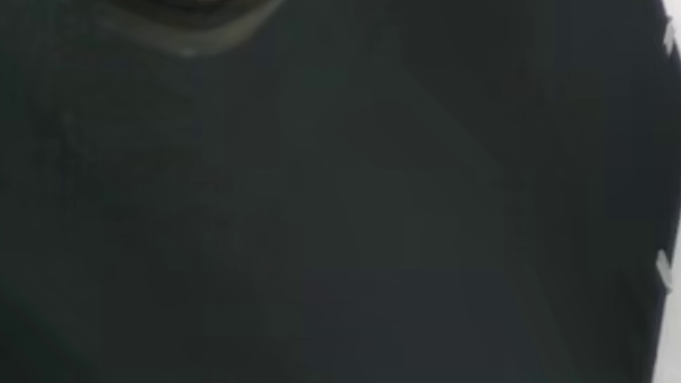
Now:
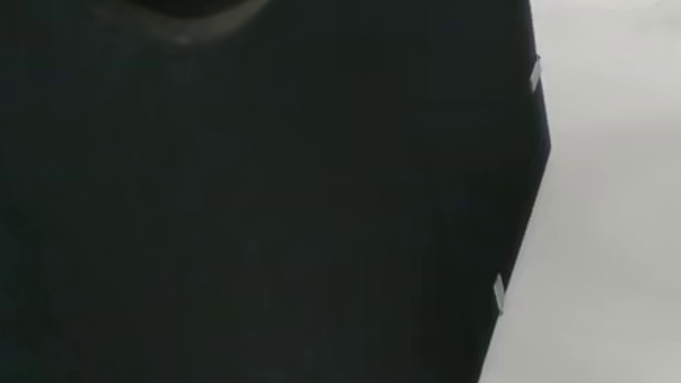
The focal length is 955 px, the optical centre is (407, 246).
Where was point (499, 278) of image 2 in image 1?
[662, 254]
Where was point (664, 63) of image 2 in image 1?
out of view
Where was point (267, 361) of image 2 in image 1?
[428, 371]
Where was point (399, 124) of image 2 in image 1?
[529, 111]
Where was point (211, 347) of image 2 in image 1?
[368, 363]
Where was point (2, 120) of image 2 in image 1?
[130, 165]
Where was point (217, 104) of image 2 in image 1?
[338, 119]
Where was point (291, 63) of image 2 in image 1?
[407, 66]
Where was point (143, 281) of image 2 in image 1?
[291, 306]
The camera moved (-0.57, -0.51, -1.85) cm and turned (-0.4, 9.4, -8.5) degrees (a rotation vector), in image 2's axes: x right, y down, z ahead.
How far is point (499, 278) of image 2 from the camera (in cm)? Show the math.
Same point in image 1: (662, 254)
Lens distortion: small
Corrected for the turn = (662, 254) rotated by (0.4, -9.4, 8.5) degrees = (497, 272)
Parallax in y = 272 − 278 = -6 px, too small to triangulate
Depth ≈ 102.3 cm
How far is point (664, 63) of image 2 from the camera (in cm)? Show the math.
Same point in image 1: out of view, so can't triangulate
Depth ≈ 125.5 cm
